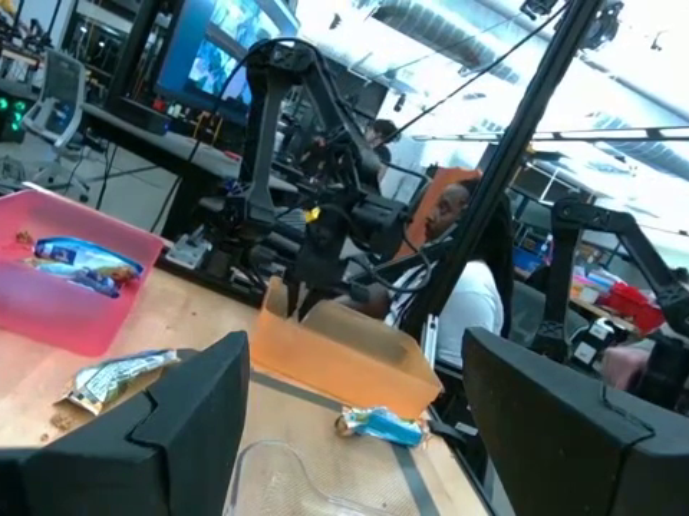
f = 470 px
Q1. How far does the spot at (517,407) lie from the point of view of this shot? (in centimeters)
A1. 8.4

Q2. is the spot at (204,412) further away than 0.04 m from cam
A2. Yes.

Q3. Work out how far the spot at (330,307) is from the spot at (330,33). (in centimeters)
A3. 453.5

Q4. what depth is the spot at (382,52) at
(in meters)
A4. 4.676

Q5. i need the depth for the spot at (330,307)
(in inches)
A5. 29.3

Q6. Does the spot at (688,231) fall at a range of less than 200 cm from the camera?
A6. No.

